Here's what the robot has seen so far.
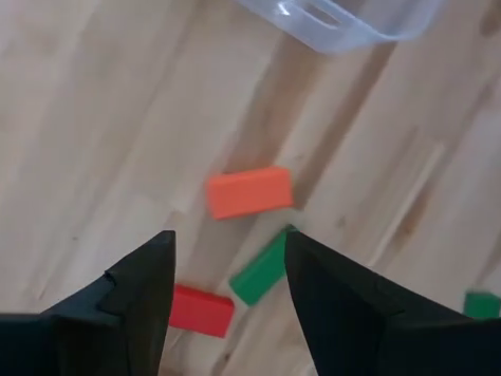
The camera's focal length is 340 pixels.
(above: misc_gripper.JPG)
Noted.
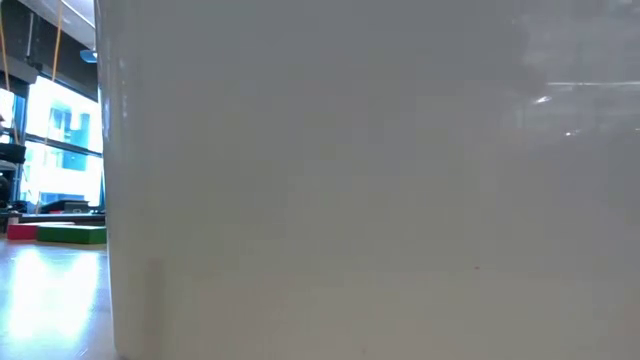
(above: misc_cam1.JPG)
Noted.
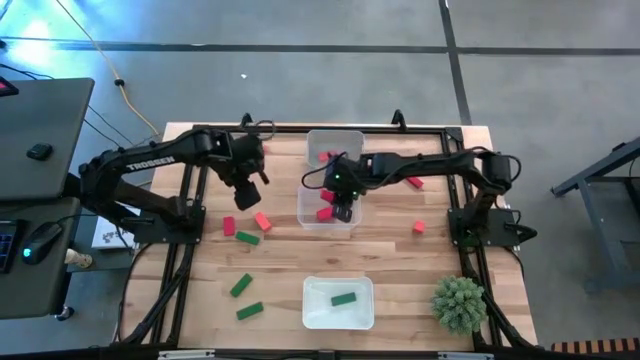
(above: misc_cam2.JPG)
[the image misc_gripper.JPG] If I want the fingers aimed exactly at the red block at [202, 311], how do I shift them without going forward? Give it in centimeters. Left 1.3 cm, down 14.0 cm
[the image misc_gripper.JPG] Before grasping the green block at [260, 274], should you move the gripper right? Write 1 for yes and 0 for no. 1
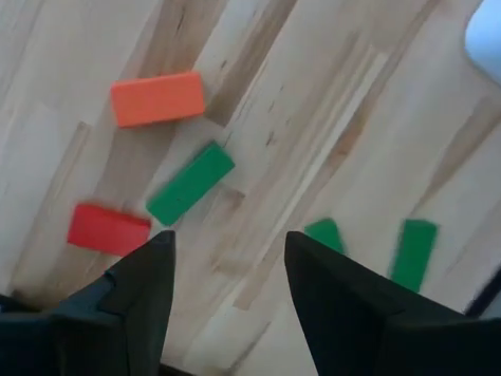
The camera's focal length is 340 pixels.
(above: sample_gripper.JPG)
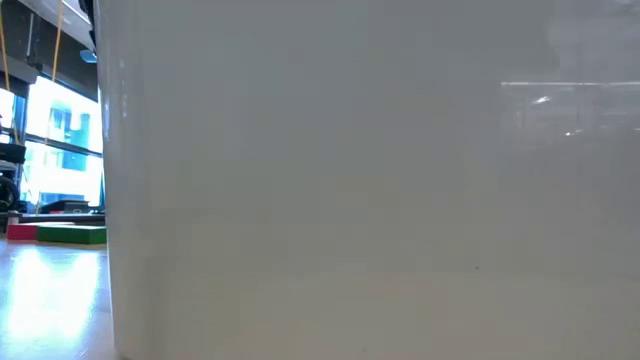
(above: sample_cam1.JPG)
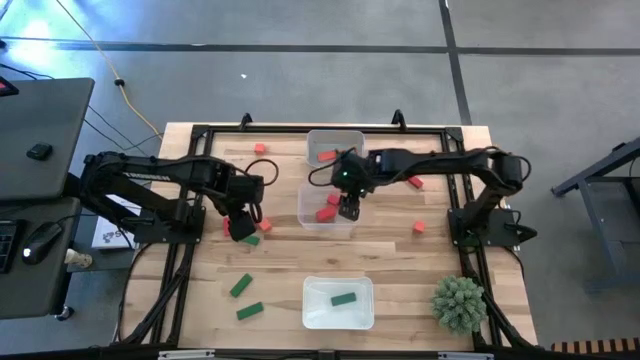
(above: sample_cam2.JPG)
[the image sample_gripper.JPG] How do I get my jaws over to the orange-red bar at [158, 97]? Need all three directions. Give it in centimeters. Left 4.3 cm, up 3.4 cm, forward 14.4 cm
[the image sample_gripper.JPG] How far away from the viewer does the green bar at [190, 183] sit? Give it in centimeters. 26.8 cm
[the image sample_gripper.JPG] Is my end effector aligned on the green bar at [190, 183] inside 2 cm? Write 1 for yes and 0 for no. 0
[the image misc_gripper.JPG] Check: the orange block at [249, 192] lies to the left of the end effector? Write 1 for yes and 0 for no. 0
